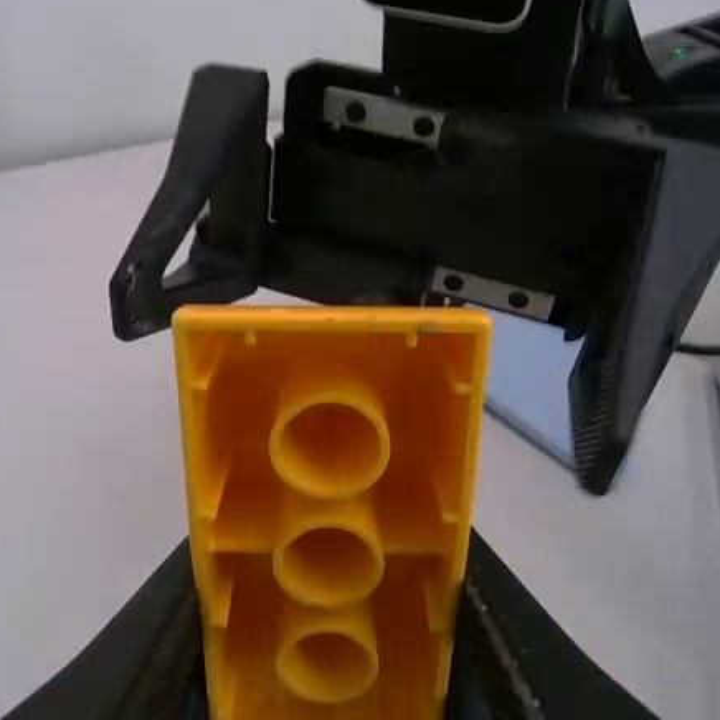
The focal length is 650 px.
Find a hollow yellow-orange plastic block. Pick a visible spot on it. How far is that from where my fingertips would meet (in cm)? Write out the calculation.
Where the fingertips would meet: at (327, 563), depth ≈ 9.5 cm
Hollow yellow-orange plastic block: at (331, 418), depth ≈ 7.5 cm
Ahead = object depth − fingertip depth = 7.5 − 9.5 = -2.0 cm
Right of the fingertips ≈ 0.0 cm
Down from the fingertips ≈ -2.4 cm
Total distance = √(ahead² + right² + down²) = √((-2.0)² + 0.0² + (-2.4)²) = 3.1 cm
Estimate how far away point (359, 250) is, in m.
0.193
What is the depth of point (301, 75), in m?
0.180
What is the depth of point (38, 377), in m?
0.377
